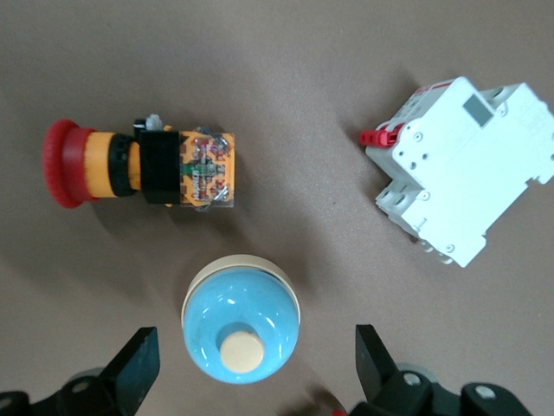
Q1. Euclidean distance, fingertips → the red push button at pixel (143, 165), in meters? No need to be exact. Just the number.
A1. 0.09

